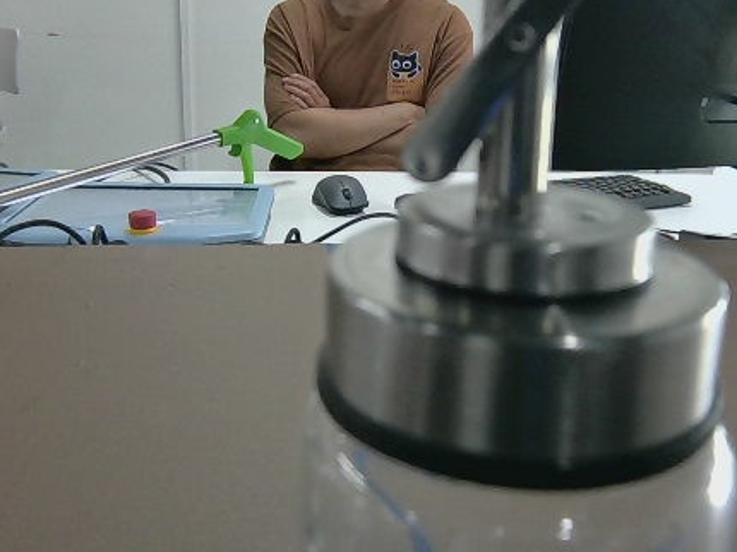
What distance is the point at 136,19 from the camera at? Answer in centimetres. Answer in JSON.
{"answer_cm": 238.3}

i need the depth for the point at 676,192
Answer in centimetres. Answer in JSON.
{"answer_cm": 119.1}

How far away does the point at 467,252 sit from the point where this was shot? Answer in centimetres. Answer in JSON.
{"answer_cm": 9.0}

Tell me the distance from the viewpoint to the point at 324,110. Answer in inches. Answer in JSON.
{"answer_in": 63.3}

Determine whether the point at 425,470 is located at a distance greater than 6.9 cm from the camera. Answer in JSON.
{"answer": true}

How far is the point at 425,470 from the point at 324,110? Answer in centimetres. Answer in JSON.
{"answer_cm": 156.3}

